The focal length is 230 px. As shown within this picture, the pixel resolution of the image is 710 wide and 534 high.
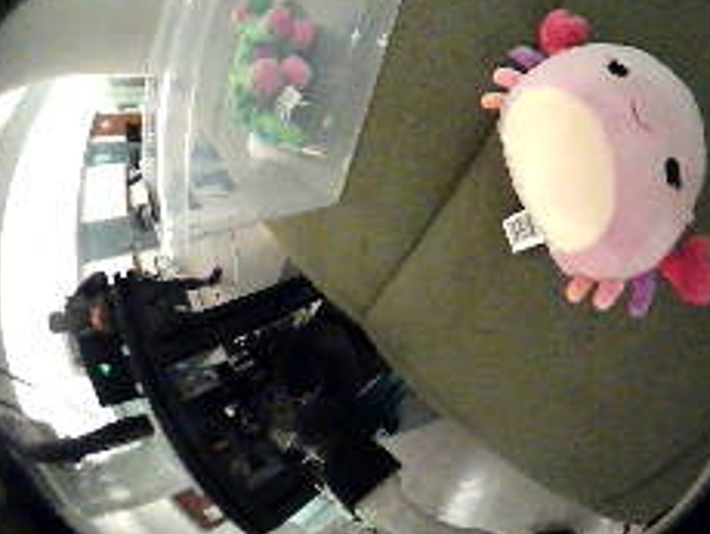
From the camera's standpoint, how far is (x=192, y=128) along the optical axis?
0.097 m

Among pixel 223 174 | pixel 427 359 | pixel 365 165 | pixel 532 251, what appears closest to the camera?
pixel 223 174

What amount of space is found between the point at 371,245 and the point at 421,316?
0.319 feet

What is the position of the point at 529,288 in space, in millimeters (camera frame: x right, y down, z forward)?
(146, 24, 168)

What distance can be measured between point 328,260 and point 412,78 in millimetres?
244

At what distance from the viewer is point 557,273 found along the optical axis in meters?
0.148

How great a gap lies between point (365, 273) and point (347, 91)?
7.93 inches

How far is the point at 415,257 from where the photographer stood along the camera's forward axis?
236 millimetres

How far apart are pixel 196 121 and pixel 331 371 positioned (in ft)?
2.014

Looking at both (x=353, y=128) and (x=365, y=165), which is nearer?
(x=353, y=128)

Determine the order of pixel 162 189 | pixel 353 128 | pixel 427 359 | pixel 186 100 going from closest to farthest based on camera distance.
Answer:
1. pixel 186 100
2. pixel 162 189
3. pixel 353 128
4. pixel 427 359

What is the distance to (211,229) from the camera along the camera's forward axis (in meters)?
0.150

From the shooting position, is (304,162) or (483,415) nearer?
(304,162)

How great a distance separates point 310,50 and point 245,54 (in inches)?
2.01

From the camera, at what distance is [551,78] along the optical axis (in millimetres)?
60

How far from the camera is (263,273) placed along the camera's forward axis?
1.494 meters

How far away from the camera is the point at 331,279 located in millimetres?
335

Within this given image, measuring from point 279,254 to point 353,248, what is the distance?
43.77 inches

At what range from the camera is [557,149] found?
0.223 ft

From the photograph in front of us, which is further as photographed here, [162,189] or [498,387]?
[498,387]

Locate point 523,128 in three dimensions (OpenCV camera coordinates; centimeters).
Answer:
(8.1, -6.4, 8.1)

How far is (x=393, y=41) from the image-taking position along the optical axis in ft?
0.535

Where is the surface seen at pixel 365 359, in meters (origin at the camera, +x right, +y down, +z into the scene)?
(0.022, 0.206, 0.508)
